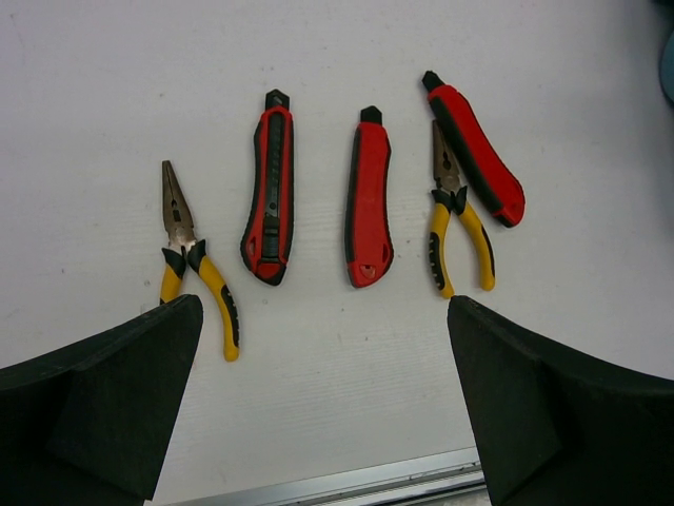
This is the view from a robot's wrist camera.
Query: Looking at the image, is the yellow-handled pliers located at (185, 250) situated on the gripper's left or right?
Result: Pretty sure it's left.
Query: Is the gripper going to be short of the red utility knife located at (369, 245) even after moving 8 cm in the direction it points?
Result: yes
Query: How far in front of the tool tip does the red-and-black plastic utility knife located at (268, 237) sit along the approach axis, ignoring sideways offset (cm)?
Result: 13.3 cm.
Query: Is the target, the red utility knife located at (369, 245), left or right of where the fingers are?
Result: Right, I think.
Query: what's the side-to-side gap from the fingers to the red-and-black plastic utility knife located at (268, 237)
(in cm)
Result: For the red-and-black plastic utility knife located at (268, 237): 4.9 cm left.
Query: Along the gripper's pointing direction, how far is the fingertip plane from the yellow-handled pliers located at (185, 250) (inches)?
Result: 4.8 in along the approach axis.
